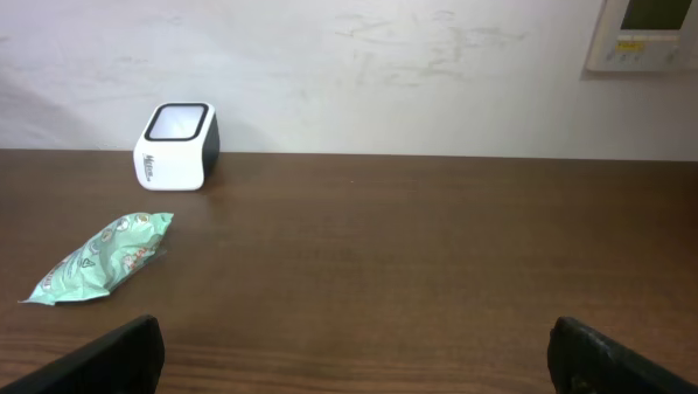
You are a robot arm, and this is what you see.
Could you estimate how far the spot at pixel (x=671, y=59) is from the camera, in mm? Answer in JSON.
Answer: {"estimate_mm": 552}
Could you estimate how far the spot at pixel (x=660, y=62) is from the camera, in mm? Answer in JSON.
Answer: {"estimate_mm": 554}
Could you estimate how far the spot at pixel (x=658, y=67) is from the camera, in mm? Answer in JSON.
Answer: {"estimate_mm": 558}
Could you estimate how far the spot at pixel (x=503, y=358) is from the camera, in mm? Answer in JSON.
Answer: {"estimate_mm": 290}
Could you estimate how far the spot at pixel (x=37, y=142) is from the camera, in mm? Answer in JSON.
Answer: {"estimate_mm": 645}
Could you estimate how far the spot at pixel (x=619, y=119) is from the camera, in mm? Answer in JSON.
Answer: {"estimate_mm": 602}
